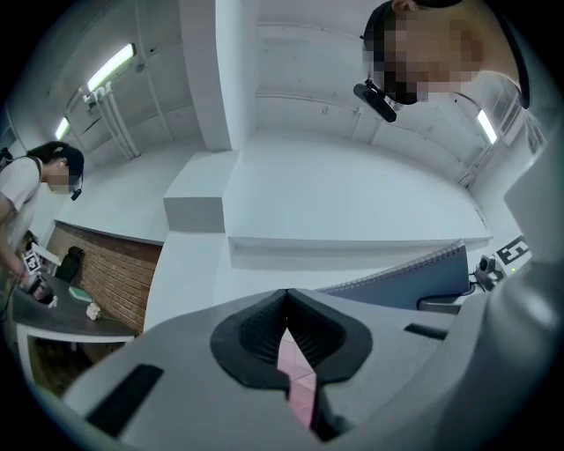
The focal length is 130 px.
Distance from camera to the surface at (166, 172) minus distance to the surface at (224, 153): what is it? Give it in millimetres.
That's about 221 mm.

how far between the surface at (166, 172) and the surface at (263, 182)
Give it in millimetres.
Somewhere around 1156 mm.

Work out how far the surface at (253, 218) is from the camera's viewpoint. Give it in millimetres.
Approximately 823 mm.

